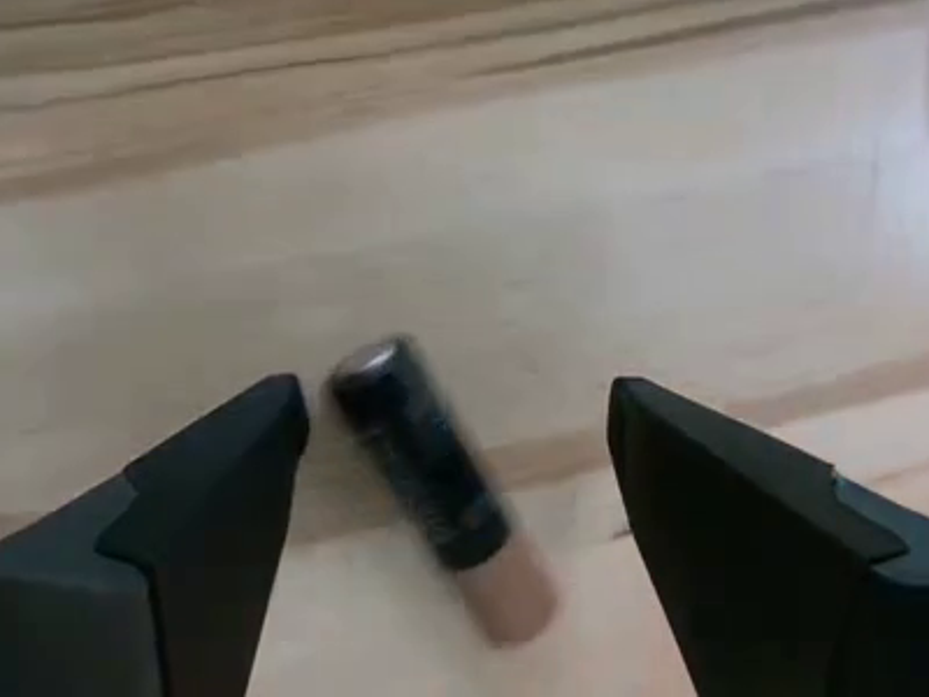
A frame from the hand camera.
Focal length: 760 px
With depth held fixed, what translation aligns the gripper with the small dark battery (inches)? Use signs: + is left and down.

0.4, -0.1

How far into the scene is the small dark battery, counting from the camera (inches)?

4.2

